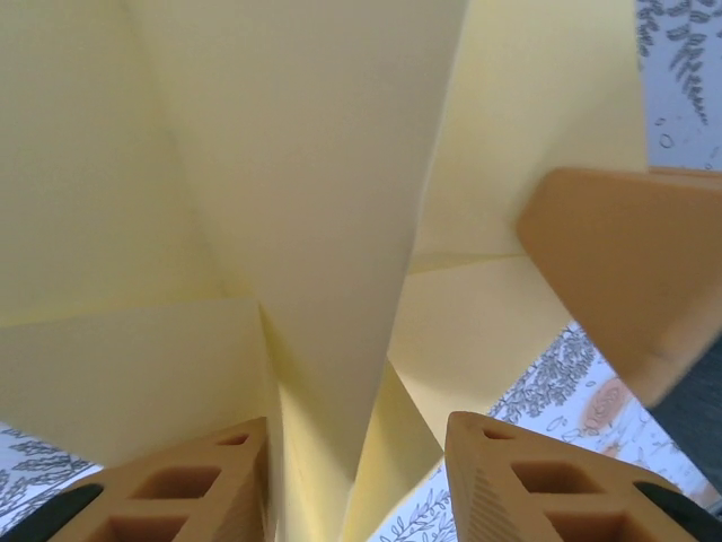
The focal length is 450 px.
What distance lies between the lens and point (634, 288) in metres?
0.069

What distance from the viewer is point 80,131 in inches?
2.77

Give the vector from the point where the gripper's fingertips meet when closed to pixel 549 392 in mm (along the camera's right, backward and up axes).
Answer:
(71, -74, -11)

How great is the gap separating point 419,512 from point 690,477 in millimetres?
222

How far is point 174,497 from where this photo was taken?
7.4 centimetres

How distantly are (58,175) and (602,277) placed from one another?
9.1 centimetres

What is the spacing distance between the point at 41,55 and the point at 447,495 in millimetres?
166

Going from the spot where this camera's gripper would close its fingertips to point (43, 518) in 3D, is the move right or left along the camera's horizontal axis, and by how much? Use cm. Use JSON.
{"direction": "left", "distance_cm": 4.2}

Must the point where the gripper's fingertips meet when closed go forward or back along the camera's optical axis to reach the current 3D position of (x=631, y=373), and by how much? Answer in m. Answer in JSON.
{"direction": "back", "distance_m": 0.024}

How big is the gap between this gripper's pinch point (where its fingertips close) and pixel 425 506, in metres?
0.080

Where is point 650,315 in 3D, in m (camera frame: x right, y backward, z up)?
(0.045, -0.067, -0.007)

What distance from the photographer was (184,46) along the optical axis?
0.067 metres

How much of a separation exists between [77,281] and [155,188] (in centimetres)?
2.1

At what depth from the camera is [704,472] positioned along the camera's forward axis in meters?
0.067

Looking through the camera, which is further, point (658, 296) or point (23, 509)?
point (23, 509)

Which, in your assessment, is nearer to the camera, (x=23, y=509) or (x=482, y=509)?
(x=482, y=509)

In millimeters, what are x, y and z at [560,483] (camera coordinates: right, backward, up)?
(33, -72, -35)

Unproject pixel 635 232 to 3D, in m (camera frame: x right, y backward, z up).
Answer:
(0.044, -0.069, 0.006)

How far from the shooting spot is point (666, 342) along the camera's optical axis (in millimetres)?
65

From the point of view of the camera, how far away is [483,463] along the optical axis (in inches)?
2.73

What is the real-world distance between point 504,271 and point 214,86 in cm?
6.4

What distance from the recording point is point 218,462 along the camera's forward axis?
0.072m

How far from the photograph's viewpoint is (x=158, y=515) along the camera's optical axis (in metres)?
0.059

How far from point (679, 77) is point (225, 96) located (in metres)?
0.150

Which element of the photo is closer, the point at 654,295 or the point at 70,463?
the point at 654,295
